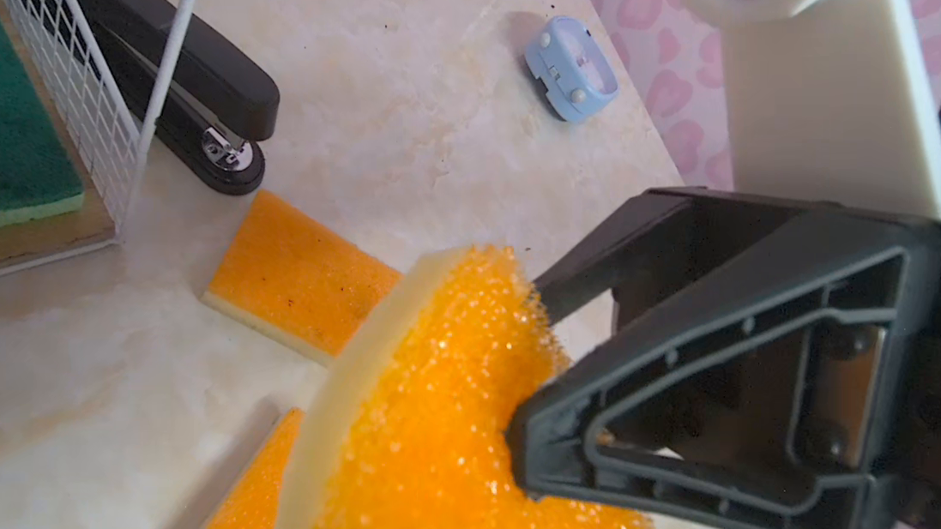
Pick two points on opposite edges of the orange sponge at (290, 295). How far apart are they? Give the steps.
Real size ≈ 6.9 cm
Edges: (266, 335), (331, 232)
Size in the image = sqrt((331 - 266)^2 + (335 - 232)^2) = 122 px
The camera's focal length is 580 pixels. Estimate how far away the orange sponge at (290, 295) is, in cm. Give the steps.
Distance = focal length * real size / size in the image = 580 * 6.9 / 122 = 32.8 cm
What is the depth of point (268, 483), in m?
0.28
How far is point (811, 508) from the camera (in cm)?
12.1
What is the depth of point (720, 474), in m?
0.12
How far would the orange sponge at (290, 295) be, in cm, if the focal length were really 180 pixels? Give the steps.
Distance = focal length * real size / size in the image = 180 * 6.9 / 122 = 10.2 cm
